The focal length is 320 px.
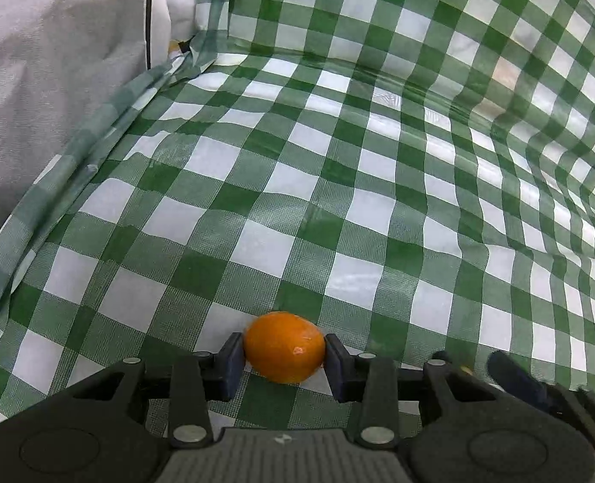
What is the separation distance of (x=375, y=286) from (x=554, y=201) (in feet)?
0.98

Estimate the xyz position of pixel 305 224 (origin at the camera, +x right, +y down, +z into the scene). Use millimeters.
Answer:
(5, -12, 216)

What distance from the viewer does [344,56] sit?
0.32 meters

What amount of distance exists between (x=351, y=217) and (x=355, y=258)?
1.26 inches

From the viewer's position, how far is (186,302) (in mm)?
174

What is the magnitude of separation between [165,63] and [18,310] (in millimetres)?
266

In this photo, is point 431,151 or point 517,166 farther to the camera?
point 517,166

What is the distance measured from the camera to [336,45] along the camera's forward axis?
0.31m

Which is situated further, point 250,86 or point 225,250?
point 250,86

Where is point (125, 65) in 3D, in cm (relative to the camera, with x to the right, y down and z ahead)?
(-15.4, -16.5, 22.9)

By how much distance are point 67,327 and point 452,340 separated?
0.822ft

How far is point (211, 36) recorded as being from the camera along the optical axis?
27.9 centimetres

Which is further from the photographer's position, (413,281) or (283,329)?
(413,281)

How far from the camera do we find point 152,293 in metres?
0.17

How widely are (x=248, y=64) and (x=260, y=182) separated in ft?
0.62

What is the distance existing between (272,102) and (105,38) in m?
0.17

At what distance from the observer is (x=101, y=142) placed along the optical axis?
0.695ft

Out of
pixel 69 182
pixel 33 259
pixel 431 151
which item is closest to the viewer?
pixel 33 259

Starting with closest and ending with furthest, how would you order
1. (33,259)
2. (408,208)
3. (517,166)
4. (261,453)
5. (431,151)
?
1. (261,453)
2. (33,259)
3. (408,208)
4. (431,151)
5. (517,166)

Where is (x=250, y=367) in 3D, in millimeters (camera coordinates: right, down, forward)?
(-26, 69, 163)

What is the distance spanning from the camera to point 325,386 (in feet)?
0.55

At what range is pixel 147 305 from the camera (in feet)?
0.55

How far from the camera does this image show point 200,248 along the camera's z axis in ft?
0.63
